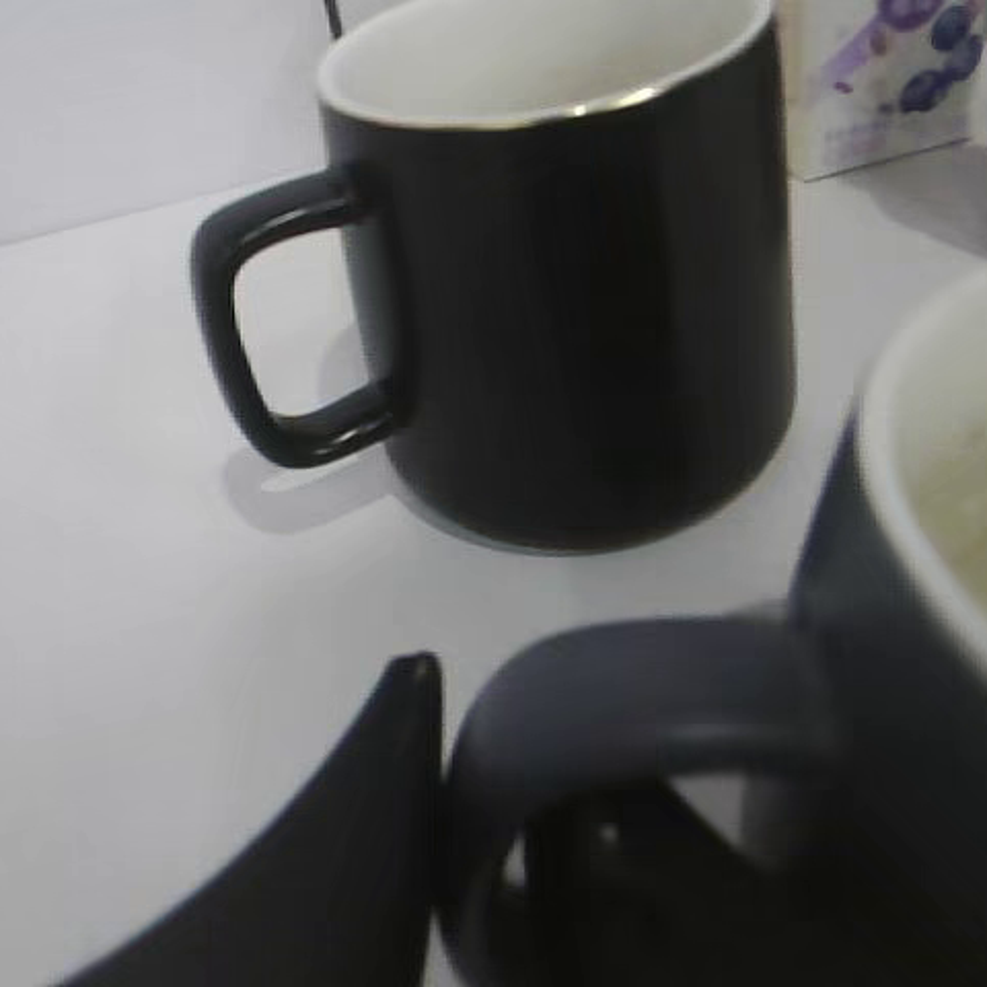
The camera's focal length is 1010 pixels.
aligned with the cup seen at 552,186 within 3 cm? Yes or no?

No

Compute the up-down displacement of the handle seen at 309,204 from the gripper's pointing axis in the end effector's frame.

Up by 5.5 cm

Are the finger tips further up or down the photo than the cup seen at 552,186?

Down

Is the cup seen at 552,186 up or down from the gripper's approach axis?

Up

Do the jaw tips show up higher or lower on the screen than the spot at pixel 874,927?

Higher

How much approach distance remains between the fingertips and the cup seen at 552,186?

5.9 cm

